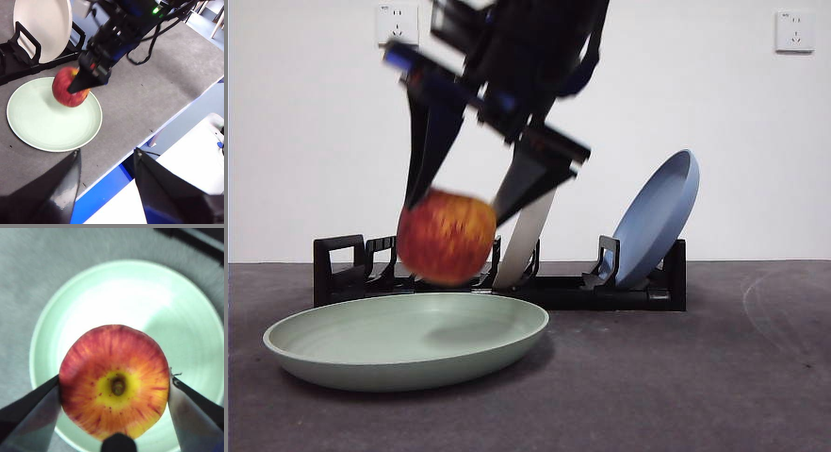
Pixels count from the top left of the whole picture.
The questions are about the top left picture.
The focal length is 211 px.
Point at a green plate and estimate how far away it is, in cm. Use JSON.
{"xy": [44, 126], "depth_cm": 44.8}
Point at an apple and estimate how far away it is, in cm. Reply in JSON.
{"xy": [61, 87], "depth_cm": 41.7}
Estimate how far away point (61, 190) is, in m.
0.092
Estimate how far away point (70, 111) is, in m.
0.489
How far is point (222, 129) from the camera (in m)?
0.595
